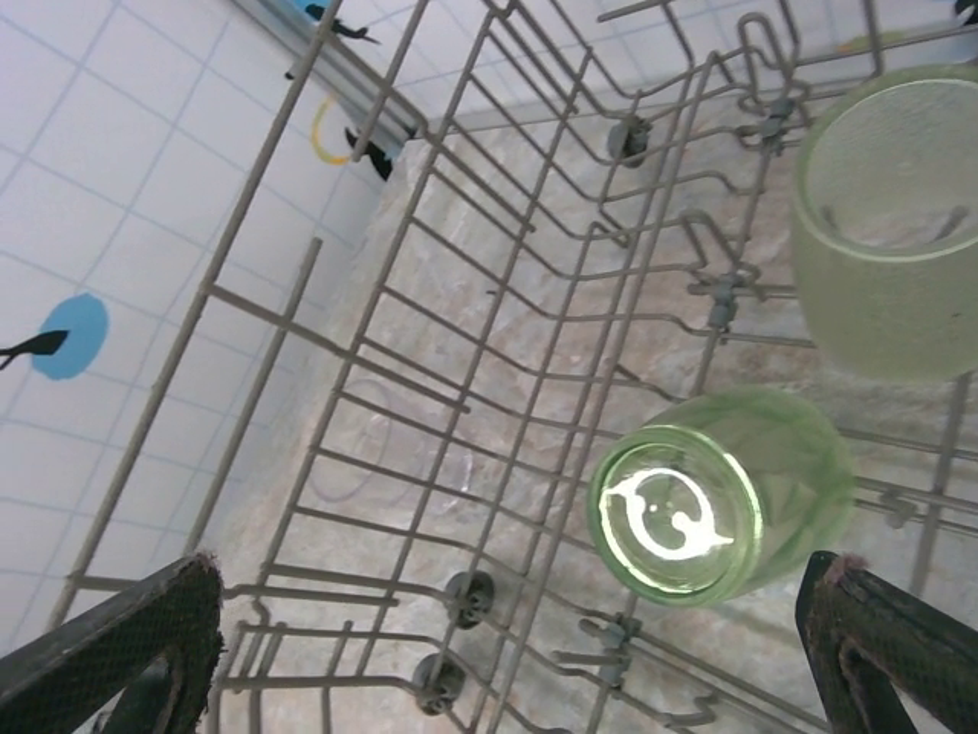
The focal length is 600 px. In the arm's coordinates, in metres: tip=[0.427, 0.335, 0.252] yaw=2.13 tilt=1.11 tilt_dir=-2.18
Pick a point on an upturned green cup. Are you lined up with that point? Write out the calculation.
Upturned green cup: at (717, 496)
Spot straight below the gripper: (846, 660)
Error right in the image ≈ -0.003 m
Error up in the image ≈ 0.044 m
Image right, in the arm's axes = (cos(yaw), sin(yaw)) = (cos(2.13), sin(2.13)) = (-0.531, 0.848)
Image up, in the arm's axes = (-sin(yaw), cos(yaw)) = (-0.848, -0.531)
Move = error right × image right + error up × image up = -0.003 × (-0.531, 0.848) + 0.044 × (-0.848, -0.531) = (-0.036, -0.026) m
Goal = tip + move = (0.427, 0.335) + (-0.036, -0.026) = (0.391, 0.309) m
Distance to move = √((-0.036)² + (-0.026)²) = 0.044 m
Lined up (within 0.02 m)? 0.044 ≥ 0.02, so no
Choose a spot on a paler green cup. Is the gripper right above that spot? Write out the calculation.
Paler green cup: at (894, 230)
Spot straight below the gripper: (846, 660)
Error right in the image ≈ 0.069 m
Error up in the image ≈ 0.096 m
Image right, in the arm's axes = (cos(yaw), sin(yaw)) = (cos(2.13), sin(2.13)) = (-0.531, 0.848)
Image up, in the arm's axes = (-sin(yaw), cos(yaw)) = (-0.848, -0.531)
Move = error right × image right + error up × image up = 0.069 × (-0.531, 0.848) + 0.096 × (-0.848, -0.531) = (-0.118, 0.008) m
Goal = tip + move = (0.427, 0.335) + (-0.118, 0.008) = (0.309, 0.343) m
Distance to move = √((-0.118)² + 0.008²) = 0.118 m
Lined up (within 0.02 m)? 0.118 ≥ 0.02, so no
